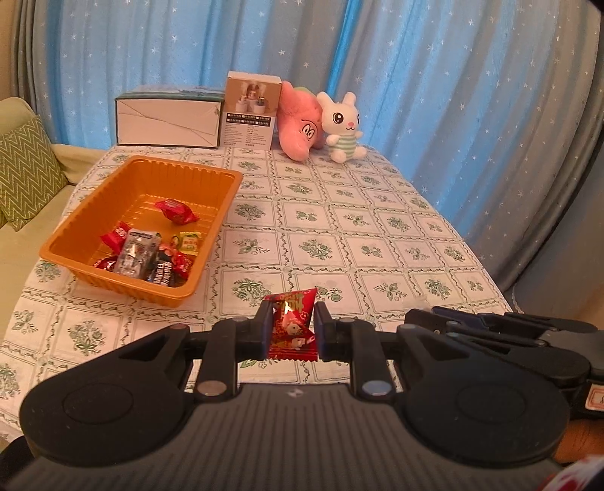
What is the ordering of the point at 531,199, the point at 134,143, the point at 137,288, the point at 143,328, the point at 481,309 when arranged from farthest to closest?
the point at 531,199, the point at 134,143, the point at 481,309, the point at 143,328, the point at 137,288

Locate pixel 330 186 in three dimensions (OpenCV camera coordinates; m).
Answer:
(0.078, -0.114, 0.605)

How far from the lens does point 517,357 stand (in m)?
0.09

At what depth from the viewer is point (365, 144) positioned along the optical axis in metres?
0.92

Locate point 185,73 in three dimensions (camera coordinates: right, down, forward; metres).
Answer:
(-0.385, -0.586, 0.821)

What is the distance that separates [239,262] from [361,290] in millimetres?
176

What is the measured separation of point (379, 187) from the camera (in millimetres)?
659

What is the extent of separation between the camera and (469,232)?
46.11 inches

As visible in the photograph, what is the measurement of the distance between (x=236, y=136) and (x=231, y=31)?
456 mm

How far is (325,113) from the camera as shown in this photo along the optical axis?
66.1 centimetres

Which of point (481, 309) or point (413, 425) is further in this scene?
point (481, 309)

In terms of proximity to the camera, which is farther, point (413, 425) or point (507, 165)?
point (507, 165)

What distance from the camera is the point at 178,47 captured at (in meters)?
0.75

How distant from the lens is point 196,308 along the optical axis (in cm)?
31.2

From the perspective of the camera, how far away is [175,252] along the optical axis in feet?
1.14

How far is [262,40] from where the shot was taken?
755mm

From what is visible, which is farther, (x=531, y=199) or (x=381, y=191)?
(x=531, y=199)

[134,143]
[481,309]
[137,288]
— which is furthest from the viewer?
[134,143]

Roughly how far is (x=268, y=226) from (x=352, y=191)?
236mm

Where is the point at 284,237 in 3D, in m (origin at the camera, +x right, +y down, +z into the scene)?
(-0.016, -0.002, 0.447)

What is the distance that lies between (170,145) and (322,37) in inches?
21.17

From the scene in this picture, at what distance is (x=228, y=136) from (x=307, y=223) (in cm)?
33.9

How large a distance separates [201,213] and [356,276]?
0.27 meters
